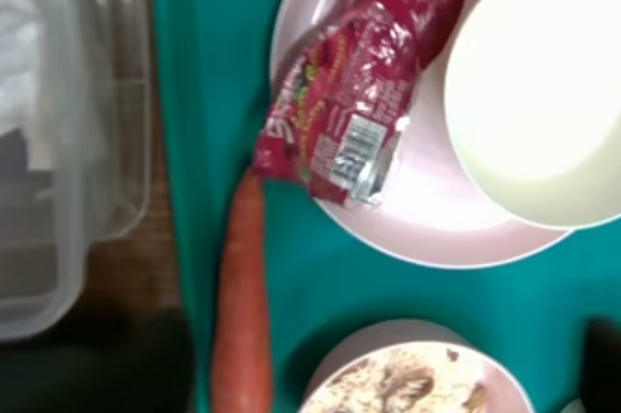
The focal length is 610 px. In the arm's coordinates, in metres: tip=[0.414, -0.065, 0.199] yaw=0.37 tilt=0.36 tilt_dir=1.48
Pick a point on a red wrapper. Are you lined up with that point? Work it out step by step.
Red wrapper: at (326, 142)
Where the gripper would land: (320, 146)
Gap right in the picture ~ 0.003 m
Gap up in the picture ~ 0.001 m
Picture right, in the arm's axes = (cos(yaw), sin(yaw)) = (cos(0.37), sin(0.37)) = (0.932, 0.362)
Picture up, in the arm's axes = (-sin(yaw), cos(yaw)) = (-0.362, 0.932)
Move = gap right * picture right + gap up * picture up = 0.003 * (0.932, 0.362) + 0.001 * (-0.362, 0.932) = (0.002, 0.002) m
Target = tip + move = (0.414, -0.065) + (0.002, 0.002) = (0.416, -0.063) m
Length of the move = sqrt(0.002**2 + 0.002**2) = 0.003 m
Lined up (within 0.02 m)? 0.003 < 0.02, so yes
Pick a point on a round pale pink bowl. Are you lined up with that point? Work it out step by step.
Round pale pink bowl: at (363, 343)
Where the gripper would land: (320, 146)
Gap right in the picture ~ 0.020 m
Gap up in the picture ~ -0.097 m
Picture right, in the arm's axes = (cos(yaw), sin(yaw)) = (cos(0.37), sin(0.37)) = (0.932, 0.362)
Picture up, in the arm's axes = (-sin(yaw), cos(yaw)) = (-0.362, 0.932)
Move = gap right * picture right + gap up * picture up = 0.020 * (0.932, 0.362) + (-0.097) * (-0.362, 0.932) = (0.054, -0.083) m
Target = tip + move = (0.414, -0.065) + (0.054, -0.083) = (0.468, -0.148) m
Length of the move = sqrt(0.054**2 + (-0.083)**2) = 0.099 m
Lined up (within 0.02 m)? 0.099 >= 0.02, so no
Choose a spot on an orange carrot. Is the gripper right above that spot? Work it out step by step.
Orange carrot: at (244, 369)
Where the gripper would land: (320, 146)
Gap right in the picture ~ -0.035 m
Gap up in the picture ~ -0.104 m
Picture right, in the arm's axes = (cos(yaw), sin(yaw)) = (cos(0.37), sin(0.37)) = (0.932, 0.362)
Picture up, in the arm's axes = (-sin(yaw), cos(yaw)) = (-0.362, 0.932)
Move = gap right * picture right + gap up * picture up = -0.035 * (0.932, 0.362) + (-0.104) * (-0.362, 0.932) = (0.005, -0.110) m
Target = tip + move = (0.414, -0.065) + (0.005, -0.110) = (0.419, -0.175) m
Length of the move = sqrt(0.005**2 + (-0.110)**2) = 0.110 m
Lined up (within 0.02 m)? 0.110 >= 0.02, so no
